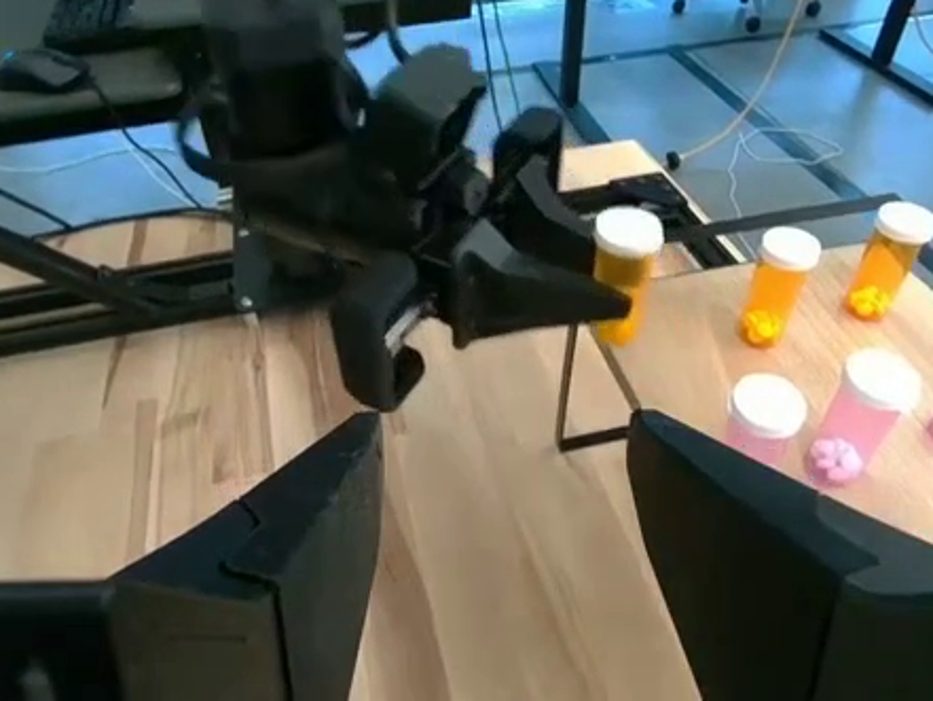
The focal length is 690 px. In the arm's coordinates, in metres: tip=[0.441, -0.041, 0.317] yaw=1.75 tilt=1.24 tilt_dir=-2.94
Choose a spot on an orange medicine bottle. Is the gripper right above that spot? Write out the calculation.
Orange medicine bottle: at (788, 255)
Where the gripper would land: below the picture
Gap right in the picture ≈ 0.145 m
Gap up in the picture ≈ 0.201 m
Picture right, in the arm's axes = (cos(yaw), sin(yaw)) = (cos(1.75), sin(1.75)) = (-0.178, 0.984)
Picture up, in the arm's axes = (-sin(yaw), cos(yaw)) = (-0.984, -0.178)
Move = gap right * picture right + gap up * picture up = 0.145 * (-0.178, 0.984) + 0.201 * (-0.984, -0.178) = (-0.224, 0.107) m
New position = tip + move = (0.441, -0.041) + (-0.224, 0.107) = (0.217, 0.066) m
Distance to move = sqrt((-0.224)^2 + 0.107^2) = 0.248 m
Lined up (within 0.02 m)? 0.248 >= 0.02, so no
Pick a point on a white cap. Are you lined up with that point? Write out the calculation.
White cap: at (769, 405)
Where the gripper would land: below the picture
Gap right in the picture ≈ 0.105 m
Gap up in the picture ≈ 0.108 m
Picture right, in the arm's axes = (cos(yaw), sin(yaw)) = (cos(1.75), sin(1.75)) = (-0.178, 0.984)
Picture up, in the arm's axes = (-sin(yaw), cos(yaw)) = (-0.984, -0.178)
Move = gap right * picture right + gap up * picture up = 0.105 * (-0.178, 0.984) + 0.108 * (-0.984, -0.178) = (-0.125, 0.084) m
New position = tip + move = (0.441, -0.041) + (-0.125, 0.084) = (0.316, 0.043) m
Distance to move = sqrt((-0.125)^2 + 0.084^2) = 0.151 m
Lined up (within 0.02 m)? 0.151 >= 0.02, so no
